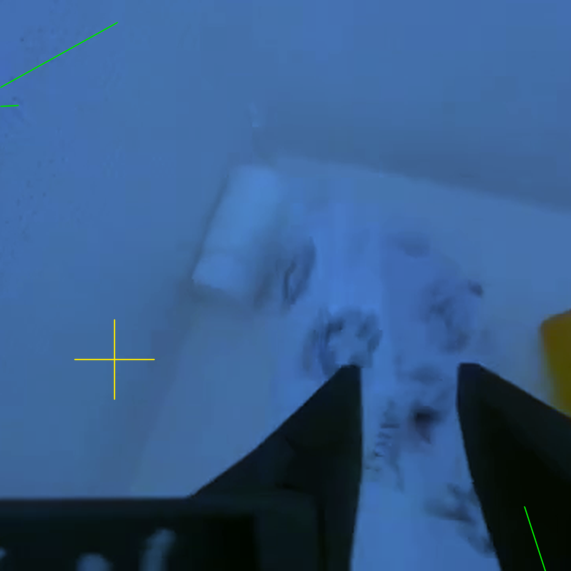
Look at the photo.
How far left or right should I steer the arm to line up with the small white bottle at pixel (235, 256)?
Around 0.075 m left.

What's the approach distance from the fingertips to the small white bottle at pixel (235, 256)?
The small white bottle at pixel (235, 256) is 0.163 m ahead.

